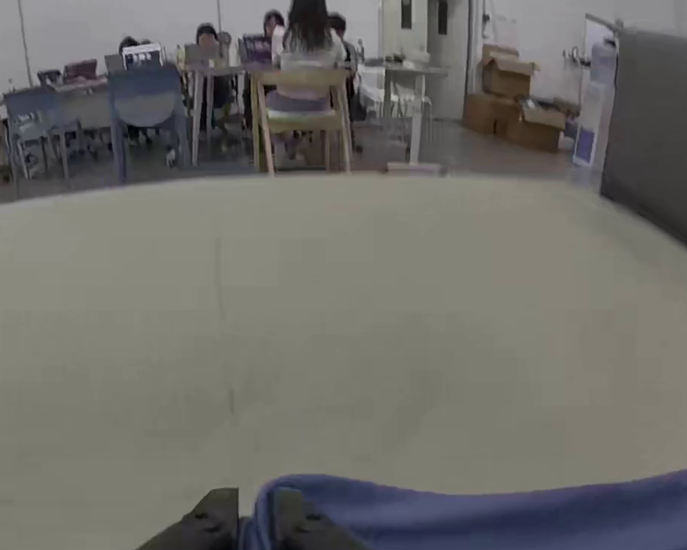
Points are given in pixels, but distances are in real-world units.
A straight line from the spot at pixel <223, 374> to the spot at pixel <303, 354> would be 0.09 m long.
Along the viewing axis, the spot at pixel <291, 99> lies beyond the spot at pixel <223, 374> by 2.09 m.
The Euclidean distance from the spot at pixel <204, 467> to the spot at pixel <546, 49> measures 7.51 m.
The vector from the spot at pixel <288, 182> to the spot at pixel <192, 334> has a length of 0.62 m.
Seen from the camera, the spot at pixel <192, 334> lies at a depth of 0.46 m.
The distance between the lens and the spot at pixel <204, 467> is 0.31 m.
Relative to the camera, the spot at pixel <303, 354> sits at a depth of 0.45 m.
